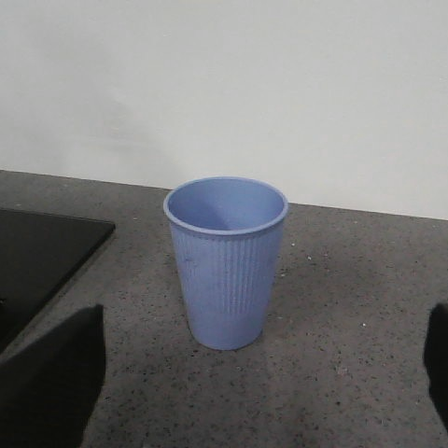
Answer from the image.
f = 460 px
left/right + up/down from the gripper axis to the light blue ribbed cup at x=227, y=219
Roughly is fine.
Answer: 3 cm left; 6 cm down
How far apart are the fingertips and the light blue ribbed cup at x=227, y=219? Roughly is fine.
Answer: 23 cm
